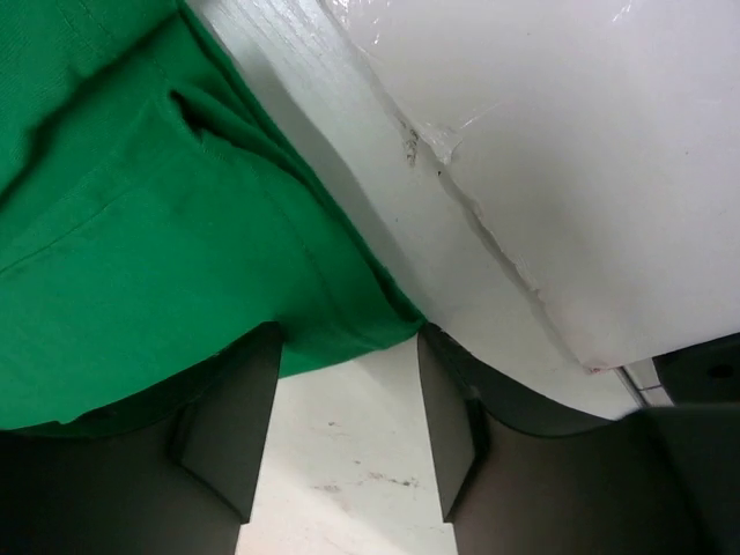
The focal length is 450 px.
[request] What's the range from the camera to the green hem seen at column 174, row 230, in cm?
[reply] 14.3
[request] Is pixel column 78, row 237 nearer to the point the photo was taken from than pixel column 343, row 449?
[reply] yes
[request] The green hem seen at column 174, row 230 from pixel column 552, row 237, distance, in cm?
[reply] 11.2
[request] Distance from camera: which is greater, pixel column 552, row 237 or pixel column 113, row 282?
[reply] pixel column 113, row 282
